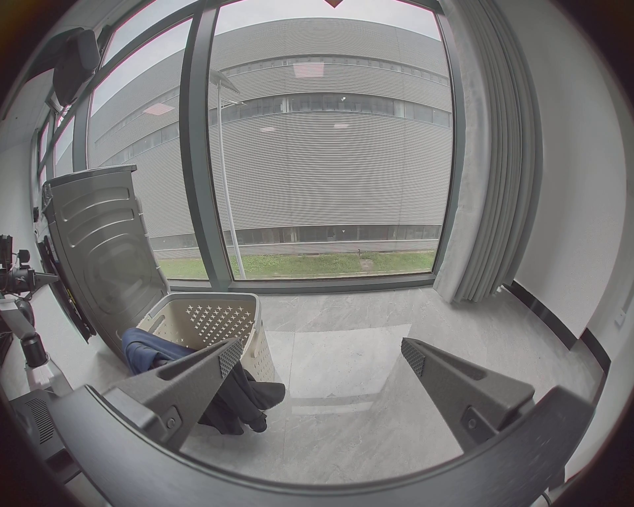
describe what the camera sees A wide-angle view past two dark gripper jaws shows a light perforated basket with dark clothing hanging over its edge, next to a grey panel by tall windows.
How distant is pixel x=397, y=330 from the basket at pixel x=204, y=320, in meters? 0.835
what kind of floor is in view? Shiny light grey tile
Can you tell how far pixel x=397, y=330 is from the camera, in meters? 0.749
